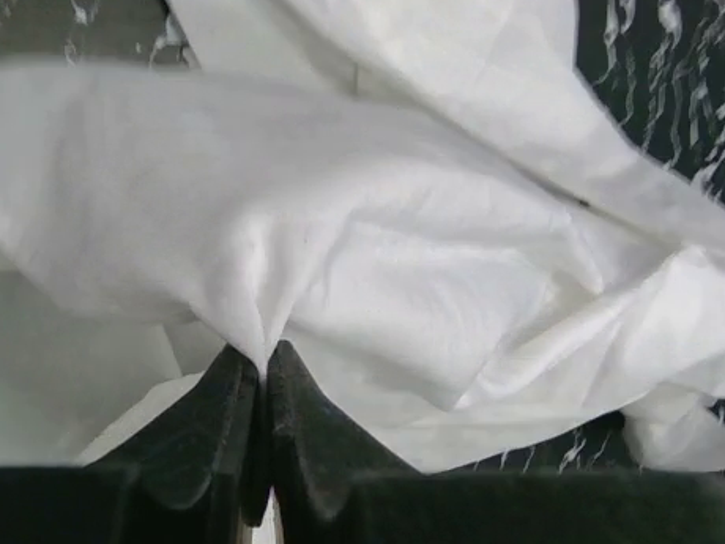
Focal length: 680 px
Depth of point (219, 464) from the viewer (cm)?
7.6 centimeters
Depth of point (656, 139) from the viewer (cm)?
52.7 centimeters
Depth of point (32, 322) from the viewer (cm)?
29.0 centimeters
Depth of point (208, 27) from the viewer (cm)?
31.6 centimeters
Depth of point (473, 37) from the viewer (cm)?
38.9 centimeters
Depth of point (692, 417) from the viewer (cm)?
55.0 centimeters
